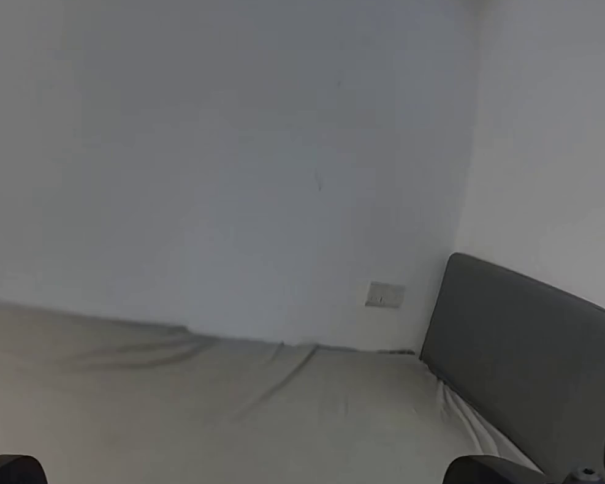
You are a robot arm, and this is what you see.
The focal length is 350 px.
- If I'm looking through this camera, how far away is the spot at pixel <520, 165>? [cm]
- Approximately 120 cm.
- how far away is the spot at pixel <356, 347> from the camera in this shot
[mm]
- Approximately 1480 mm.
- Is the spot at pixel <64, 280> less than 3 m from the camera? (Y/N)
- Y
